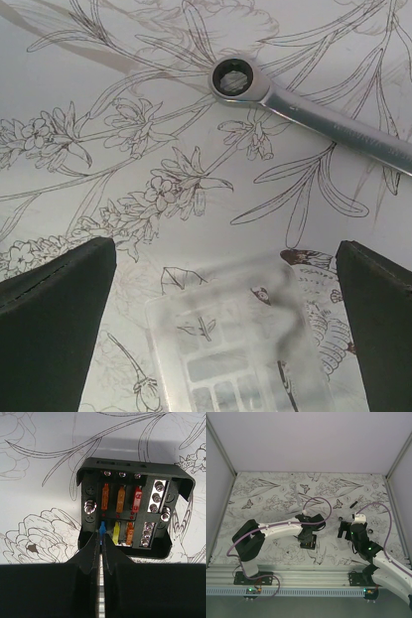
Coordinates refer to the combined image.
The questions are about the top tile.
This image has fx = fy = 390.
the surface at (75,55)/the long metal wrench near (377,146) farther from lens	The surface at (75,55).
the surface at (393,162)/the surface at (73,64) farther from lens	The surface at (73,64).
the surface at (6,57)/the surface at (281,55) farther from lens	The surface at (6,57).
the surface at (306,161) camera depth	23.7 cm.
